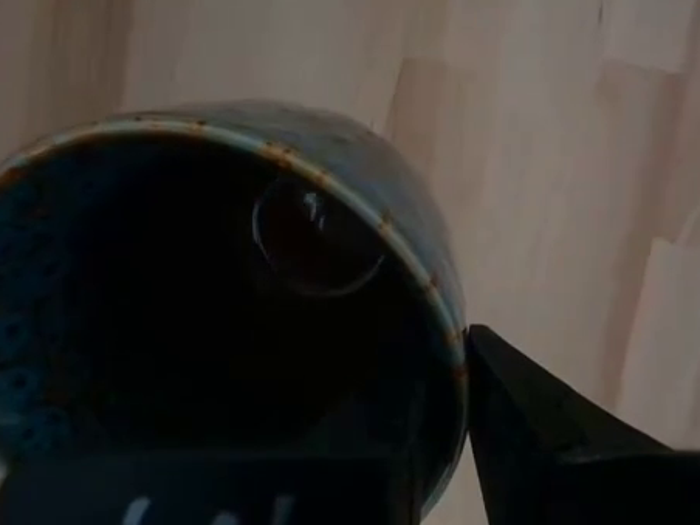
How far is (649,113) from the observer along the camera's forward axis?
0.226m

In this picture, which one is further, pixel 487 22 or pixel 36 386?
pixel 487 22

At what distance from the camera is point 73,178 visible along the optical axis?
0.330 ft

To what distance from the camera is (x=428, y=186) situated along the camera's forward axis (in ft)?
0.733

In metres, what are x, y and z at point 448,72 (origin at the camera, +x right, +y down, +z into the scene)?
(0.044, -0.084, 0.218)

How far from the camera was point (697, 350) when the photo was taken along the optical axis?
0.245m

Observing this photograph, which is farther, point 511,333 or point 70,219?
point 511,333

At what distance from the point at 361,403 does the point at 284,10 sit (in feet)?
0.623

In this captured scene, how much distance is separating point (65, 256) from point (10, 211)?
0.073 feet

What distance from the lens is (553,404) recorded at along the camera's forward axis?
0.067 m

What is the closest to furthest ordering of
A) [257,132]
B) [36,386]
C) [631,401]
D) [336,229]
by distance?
[257,132]
[36,386]
[336,229]
[631,401]

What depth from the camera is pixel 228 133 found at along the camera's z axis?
78 millimetres

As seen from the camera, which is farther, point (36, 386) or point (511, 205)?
point (511, 205)

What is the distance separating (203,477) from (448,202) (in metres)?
0.202

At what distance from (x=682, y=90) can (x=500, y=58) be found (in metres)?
0.094

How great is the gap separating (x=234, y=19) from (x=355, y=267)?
0.113 metres

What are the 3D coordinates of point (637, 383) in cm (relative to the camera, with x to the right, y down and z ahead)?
(14.9, 6.3, 24.4)

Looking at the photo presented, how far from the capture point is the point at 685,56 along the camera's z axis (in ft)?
0.734

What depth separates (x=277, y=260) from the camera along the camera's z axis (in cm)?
19.4

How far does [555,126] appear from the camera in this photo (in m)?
0.224

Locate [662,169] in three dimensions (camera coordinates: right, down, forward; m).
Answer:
(0.153, -0.046, 0.230)

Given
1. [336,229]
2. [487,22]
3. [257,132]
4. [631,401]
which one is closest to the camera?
[257,132]

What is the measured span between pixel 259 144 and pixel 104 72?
16.7cm
